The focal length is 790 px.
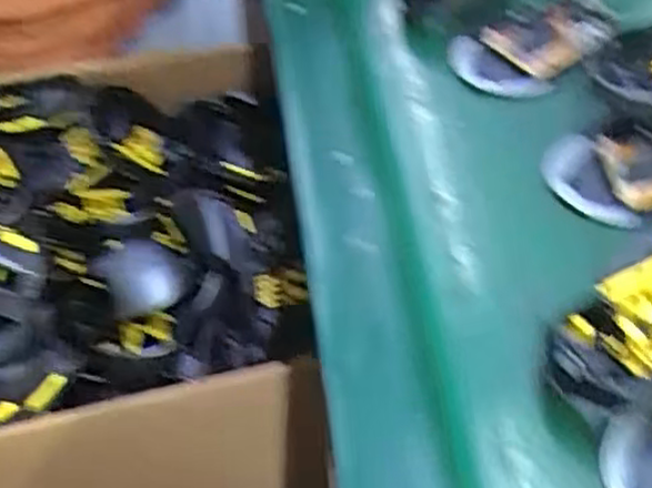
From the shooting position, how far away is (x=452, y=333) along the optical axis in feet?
1.240

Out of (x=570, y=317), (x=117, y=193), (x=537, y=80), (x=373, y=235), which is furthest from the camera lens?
(x=117, y=193)

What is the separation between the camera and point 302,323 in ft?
1.853

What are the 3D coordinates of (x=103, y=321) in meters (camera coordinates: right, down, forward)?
(-0.164, 0.057, 0.604)

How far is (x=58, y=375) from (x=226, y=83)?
32.2cm

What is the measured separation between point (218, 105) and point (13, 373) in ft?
1.061

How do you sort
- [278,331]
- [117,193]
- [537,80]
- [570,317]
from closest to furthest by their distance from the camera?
[570,317]
[537,80]
[278,331]
[117,193]

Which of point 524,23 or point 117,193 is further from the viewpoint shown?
point 117,193

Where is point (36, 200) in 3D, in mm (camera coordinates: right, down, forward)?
(-240, -36, 685)

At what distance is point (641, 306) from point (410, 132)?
172 millimetres

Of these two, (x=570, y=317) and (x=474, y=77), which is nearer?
(x=570, y=317)

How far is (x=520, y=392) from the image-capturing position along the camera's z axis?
355 mm

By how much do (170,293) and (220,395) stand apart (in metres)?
0.103

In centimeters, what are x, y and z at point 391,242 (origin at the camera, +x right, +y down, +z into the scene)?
(3.4, -0.1, 40.7)

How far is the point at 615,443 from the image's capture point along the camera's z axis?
321 mm

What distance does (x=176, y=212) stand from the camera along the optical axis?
66.1 centimetres

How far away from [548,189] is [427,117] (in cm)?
8.9

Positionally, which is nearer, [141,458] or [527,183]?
[527,183]

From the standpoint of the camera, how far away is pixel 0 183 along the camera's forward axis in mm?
685

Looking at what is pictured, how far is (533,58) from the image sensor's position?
1.548 ft

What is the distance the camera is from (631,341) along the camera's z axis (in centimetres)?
33.5

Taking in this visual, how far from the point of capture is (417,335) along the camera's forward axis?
0.376 meters

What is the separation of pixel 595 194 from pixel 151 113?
445 millimetres
